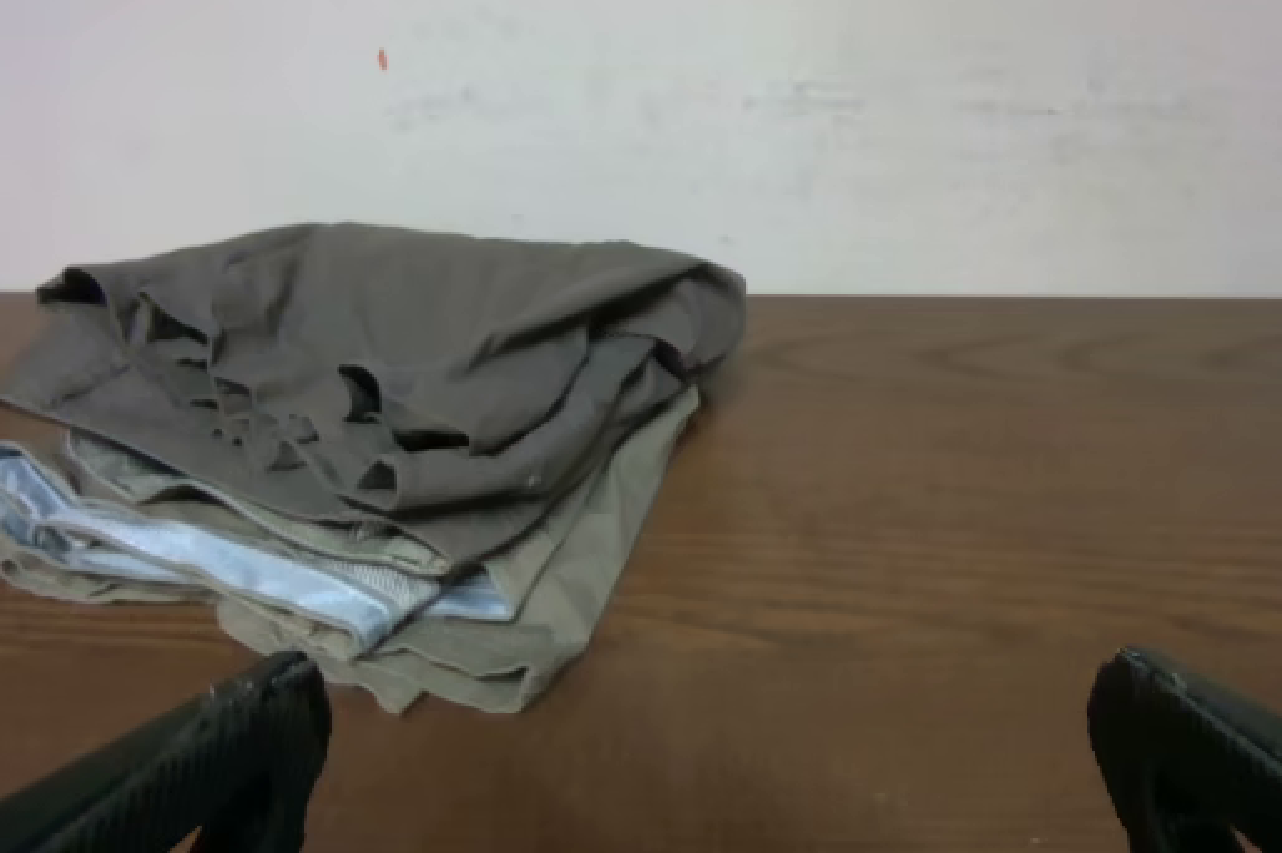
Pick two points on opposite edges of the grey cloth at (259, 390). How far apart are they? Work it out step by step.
True size ≈ 27.4 cm
Edge pixels: (9, 374), (646, 416)
Size in the image = √((646 − 9)² + (416 − 374)²) = 638 px
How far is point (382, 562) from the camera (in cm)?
30.2
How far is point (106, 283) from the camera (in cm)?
36.0
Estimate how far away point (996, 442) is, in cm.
45.8
